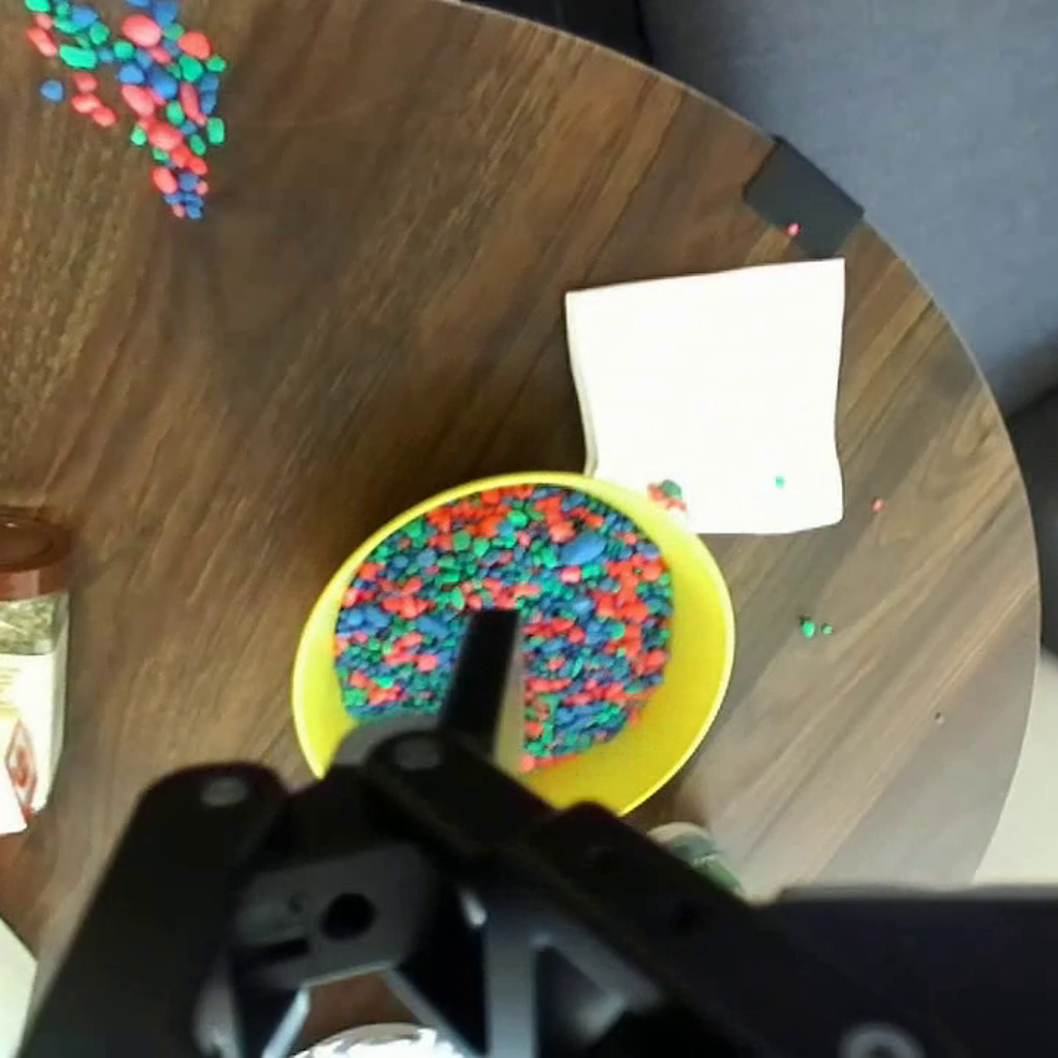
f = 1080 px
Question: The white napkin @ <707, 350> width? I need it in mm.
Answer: 115 mm.

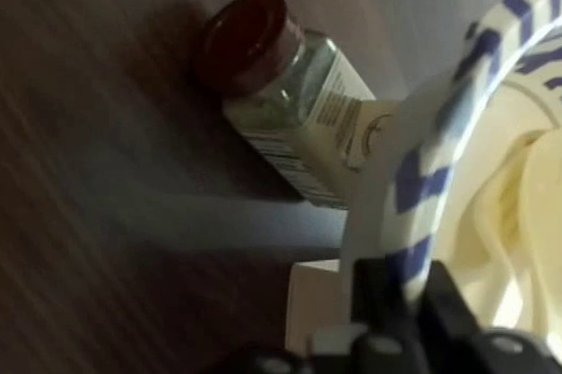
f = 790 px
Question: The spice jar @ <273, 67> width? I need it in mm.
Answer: 51 mm.

